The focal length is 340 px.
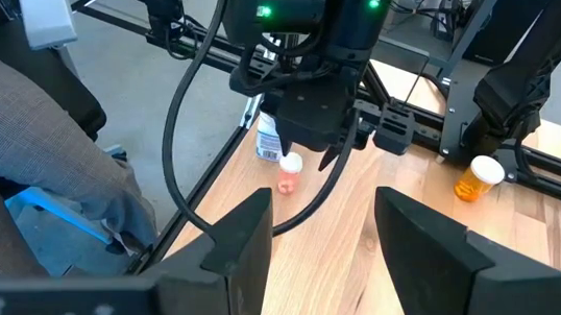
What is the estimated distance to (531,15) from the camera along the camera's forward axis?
1.937 m

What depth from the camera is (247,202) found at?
9.2 centimetres

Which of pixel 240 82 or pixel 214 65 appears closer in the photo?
pixel 240 82

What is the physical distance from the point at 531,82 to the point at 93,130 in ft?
3.195

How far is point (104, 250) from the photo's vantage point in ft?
4.127

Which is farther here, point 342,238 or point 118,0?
point 118,0

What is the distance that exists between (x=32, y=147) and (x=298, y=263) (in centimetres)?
62.4

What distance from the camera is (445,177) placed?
0.538m

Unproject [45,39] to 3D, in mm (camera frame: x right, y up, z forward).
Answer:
(-502, 253, 726)

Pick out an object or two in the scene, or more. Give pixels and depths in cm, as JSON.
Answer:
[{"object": "labelled bottle", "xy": [267, 138], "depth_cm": 43.9}]

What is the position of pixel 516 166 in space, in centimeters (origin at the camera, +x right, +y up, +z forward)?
(38.7, -1.5, 53.3)

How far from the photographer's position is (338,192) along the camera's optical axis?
17.92 inches

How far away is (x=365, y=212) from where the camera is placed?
1.443 feet

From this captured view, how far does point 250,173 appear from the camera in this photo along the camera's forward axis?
1.519 ft

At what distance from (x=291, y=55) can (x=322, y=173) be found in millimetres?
228

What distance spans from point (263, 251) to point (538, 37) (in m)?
0.464

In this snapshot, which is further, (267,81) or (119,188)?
(119,188)

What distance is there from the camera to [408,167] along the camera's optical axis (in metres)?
0.545
